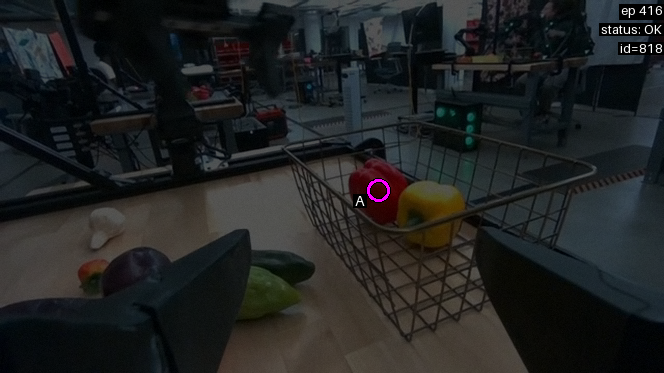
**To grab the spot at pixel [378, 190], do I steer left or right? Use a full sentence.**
To center on the spot at pixel [378, 190], the arm must translate right.

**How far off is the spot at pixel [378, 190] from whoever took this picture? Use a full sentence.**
The depth of the spot at pixel [378, 190] is 456 millimetres.

